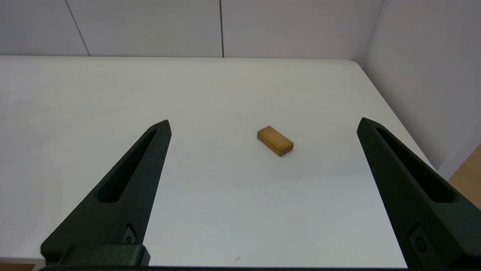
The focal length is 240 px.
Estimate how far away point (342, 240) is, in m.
0.279
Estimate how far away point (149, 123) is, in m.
0.456
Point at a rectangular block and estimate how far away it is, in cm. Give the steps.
Pixel: (275, 140)
Edge pixels: (260, 129), (289, 151)
Apparent size = sqrt((289 - 260)**2 + (151 - 129)**2) = 36 px
Physical size ~ 6.2 cm
Distance = focal length * physical size / apparent size = 240 * 6.2 / 36 = 41.3 cm
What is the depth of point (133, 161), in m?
0.094
